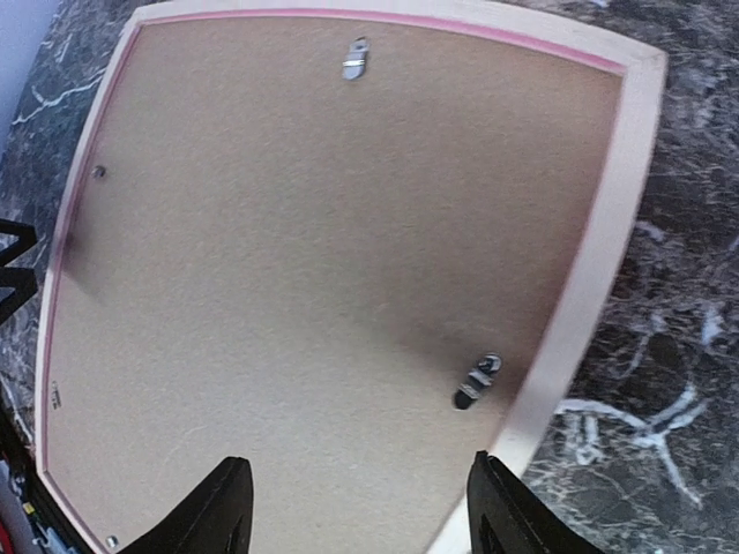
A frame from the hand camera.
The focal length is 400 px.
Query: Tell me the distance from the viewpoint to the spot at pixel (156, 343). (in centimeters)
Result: About 19 centimeters.
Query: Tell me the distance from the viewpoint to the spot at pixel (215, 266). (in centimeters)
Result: About 18 centimeters.
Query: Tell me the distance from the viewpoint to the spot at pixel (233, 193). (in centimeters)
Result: About 18 centimeters.
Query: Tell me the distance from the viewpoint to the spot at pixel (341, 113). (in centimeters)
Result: About 16 centimeters.
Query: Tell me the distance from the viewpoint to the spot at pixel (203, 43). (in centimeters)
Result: About 20 centimeters.
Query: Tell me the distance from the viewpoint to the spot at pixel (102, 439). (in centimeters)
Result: About 22 centimeters.
